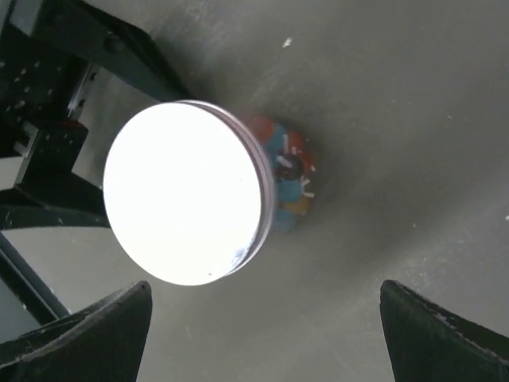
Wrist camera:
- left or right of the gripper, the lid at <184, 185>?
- From what I can see, left.
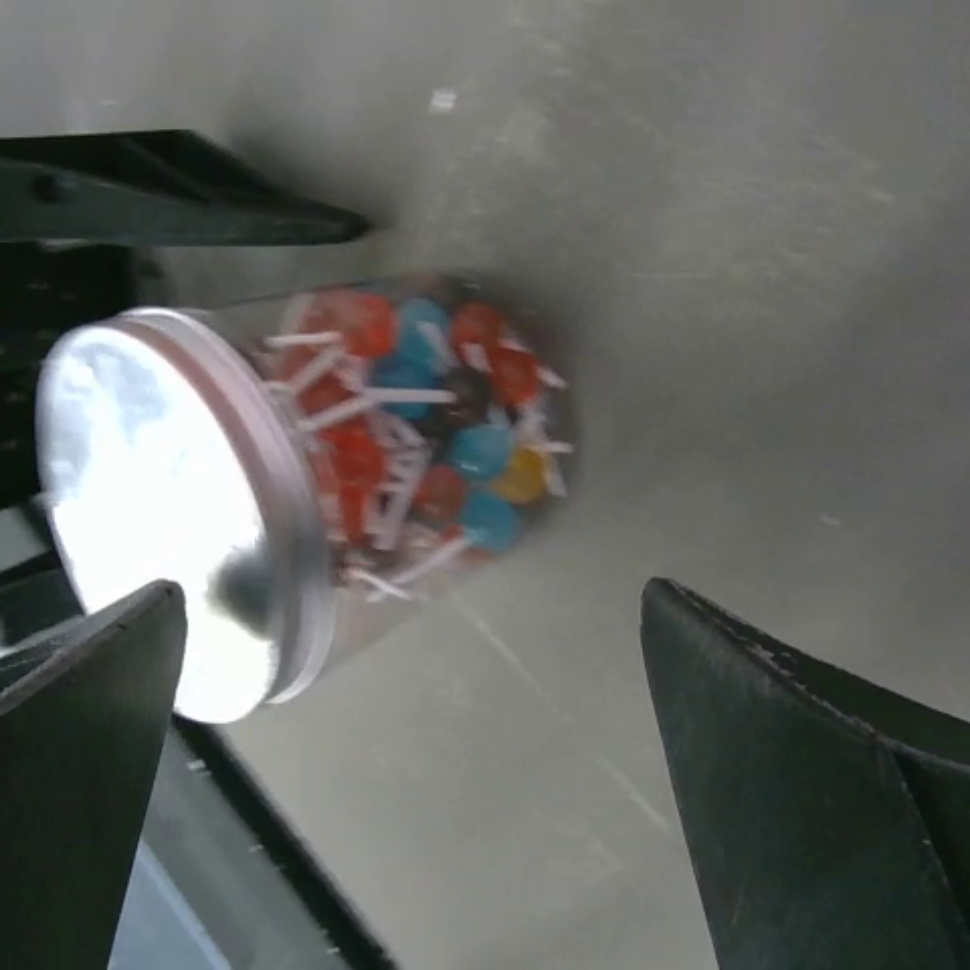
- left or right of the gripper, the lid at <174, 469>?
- From what I can see, left.
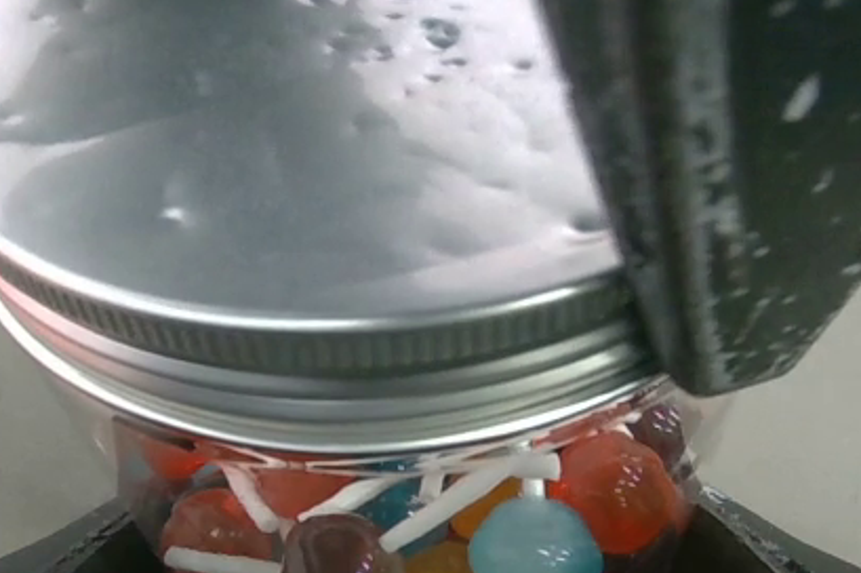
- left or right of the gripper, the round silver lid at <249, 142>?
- From what I can see, left.
